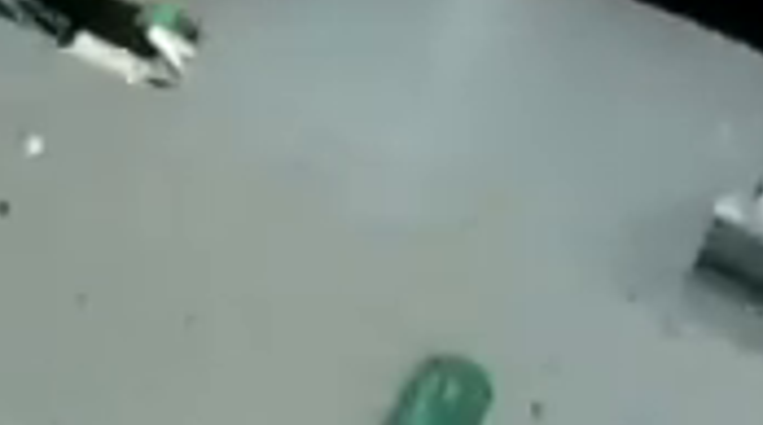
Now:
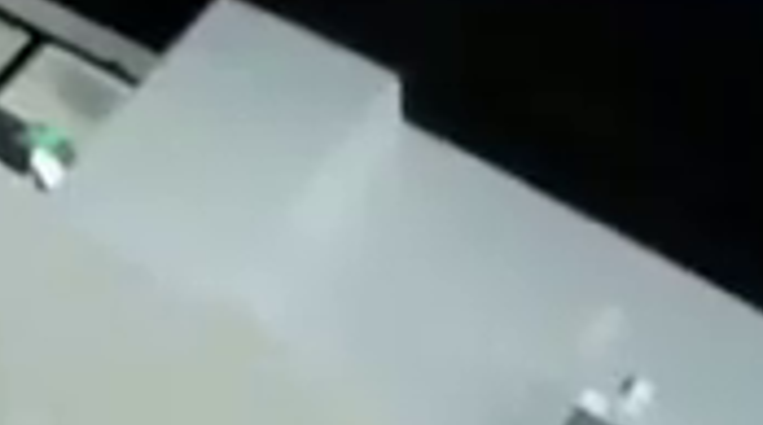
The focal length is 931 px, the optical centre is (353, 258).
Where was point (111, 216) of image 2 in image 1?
[245, 93]
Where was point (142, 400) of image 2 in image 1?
[450, 304]
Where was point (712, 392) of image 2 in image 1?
out of view
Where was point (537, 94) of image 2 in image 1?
out of view
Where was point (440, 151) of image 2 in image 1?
out of view
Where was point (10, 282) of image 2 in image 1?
[348, 241]
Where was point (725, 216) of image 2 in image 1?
out of view
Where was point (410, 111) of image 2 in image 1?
out of view
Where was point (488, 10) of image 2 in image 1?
out of view
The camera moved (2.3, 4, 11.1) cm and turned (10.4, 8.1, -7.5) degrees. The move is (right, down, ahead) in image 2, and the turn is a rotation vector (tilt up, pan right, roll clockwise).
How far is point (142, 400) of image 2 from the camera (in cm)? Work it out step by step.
Match in image 1: (450, 304)
Lens distortion: small
Without the rotation = (450, 304) rotated by (-10.4, -8.1, 7.5) degrees = (301, 480)
Disparity in x = 301 - 142 = 159 px
Pixels from centre = 301 - 353 = -52 px
Depth = (focal length * move right - pixels from centre * move ahead) / disparity = (931 * 2.3 - (-52) * 11.1) / 159 = (2141.3 - (-577.2)) / 159 = 2718.5 / 159 = 17.1 cm
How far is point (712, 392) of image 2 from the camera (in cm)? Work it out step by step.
Match in image 1: out of view, so can't triangulate
Depth ~ 263.3 cm
